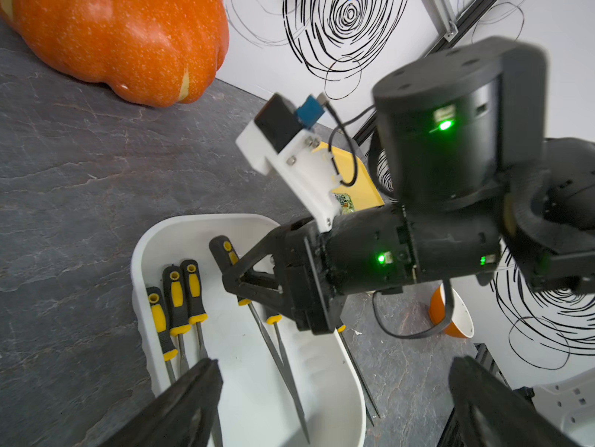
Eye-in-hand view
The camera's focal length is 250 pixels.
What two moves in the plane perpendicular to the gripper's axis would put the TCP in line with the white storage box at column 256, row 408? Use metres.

0.076 m to the left, 0.170 m down

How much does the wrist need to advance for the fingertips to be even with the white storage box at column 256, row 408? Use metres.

0.079 m

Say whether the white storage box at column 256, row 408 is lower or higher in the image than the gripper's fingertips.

lower

